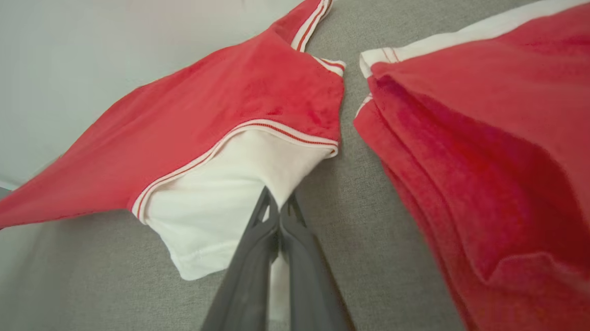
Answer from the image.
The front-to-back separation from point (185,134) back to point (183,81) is 2.7 in.
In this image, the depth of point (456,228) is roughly 3.2 in.
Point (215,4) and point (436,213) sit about 18.0 in from each other.
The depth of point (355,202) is 5.9 in.
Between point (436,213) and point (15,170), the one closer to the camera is point (436,213).
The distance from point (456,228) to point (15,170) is 46.5 in.
